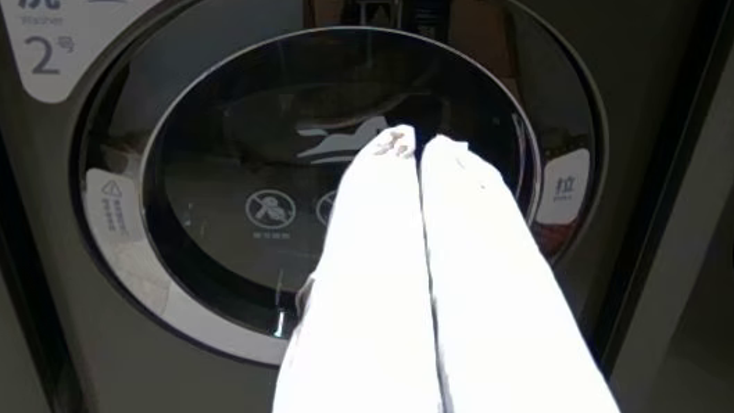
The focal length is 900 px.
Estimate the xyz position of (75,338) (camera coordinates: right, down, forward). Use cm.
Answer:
(-36.1, 16.5, 111.7)

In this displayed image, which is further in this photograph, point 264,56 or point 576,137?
point 576,137

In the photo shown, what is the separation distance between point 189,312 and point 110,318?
0.10 metres

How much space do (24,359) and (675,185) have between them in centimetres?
82.2

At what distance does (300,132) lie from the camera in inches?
35.85

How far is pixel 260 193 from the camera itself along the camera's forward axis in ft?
3.15

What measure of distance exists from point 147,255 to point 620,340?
2.035 feet

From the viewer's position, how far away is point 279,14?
2.651 feet

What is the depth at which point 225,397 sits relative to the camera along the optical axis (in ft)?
3.88

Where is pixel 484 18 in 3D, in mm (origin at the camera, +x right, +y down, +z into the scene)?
(105, -168, 829)

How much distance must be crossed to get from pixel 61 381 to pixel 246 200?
52.2 cm

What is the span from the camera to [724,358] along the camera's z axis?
46.36 inches

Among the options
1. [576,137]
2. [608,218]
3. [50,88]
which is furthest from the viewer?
[608,218]

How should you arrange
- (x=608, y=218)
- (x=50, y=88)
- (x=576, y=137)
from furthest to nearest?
(x=608, y=218) > (x=576, y=137) > (x=50, y=88)

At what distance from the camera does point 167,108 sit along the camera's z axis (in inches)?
34.18

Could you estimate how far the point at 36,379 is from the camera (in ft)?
3.92

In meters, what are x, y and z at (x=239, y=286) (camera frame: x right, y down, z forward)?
(-0.148, 0.093, 1.054)

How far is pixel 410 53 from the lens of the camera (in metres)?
0.86

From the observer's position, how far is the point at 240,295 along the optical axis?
3.486 feet

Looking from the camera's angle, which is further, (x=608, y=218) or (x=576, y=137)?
(x=608, y=218)

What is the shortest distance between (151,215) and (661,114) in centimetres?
54.0

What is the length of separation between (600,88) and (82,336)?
2.190 ft
